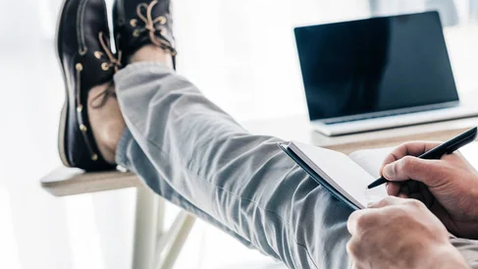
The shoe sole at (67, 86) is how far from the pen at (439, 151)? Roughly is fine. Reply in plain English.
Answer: Approximately 0.7 m.
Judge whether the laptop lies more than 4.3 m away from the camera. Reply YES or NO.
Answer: NO
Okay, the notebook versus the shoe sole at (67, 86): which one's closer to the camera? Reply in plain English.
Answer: Looks like the notebook.
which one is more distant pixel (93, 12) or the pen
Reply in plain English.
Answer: Looks like pixel (93, 12).
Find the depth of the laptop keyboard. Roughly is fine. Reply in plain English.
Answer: Looks like 1.8 m.
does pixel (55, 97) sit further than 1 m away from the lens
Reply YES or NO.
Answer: YES
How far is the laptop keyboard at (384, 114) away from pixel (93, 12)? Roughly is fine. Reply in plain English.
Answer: Around 0.5 m.
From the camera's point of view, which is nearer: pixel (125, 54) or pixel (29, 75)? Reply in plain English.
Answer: pixel (125, 54)
